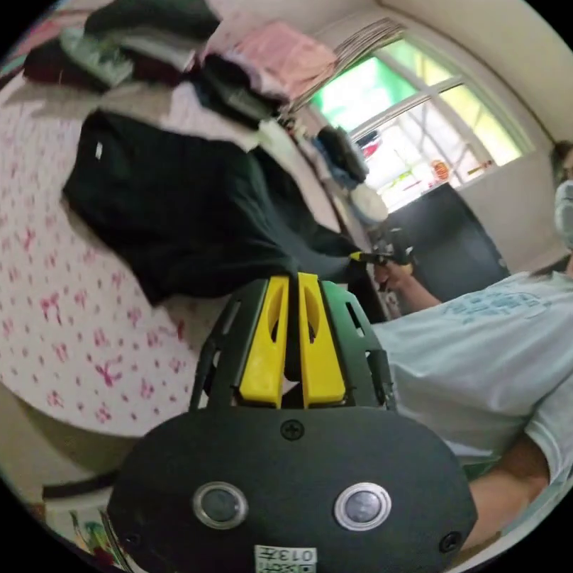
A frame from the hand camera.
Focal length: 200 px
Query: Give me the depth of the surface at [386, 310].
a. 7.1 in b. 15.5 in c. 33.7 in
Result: c
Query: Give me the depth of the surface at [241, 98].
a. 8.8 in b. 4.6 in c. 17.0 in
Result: c
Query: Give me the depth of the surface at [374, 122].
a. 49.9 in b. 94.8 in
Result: a
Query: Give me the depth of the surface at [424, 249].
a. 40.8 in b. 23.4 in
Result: a
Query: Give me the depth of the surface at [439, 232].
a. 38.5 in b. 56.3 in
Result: a
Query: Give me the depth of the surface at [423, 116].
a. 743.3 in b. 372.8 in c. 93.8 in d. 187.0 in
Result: c
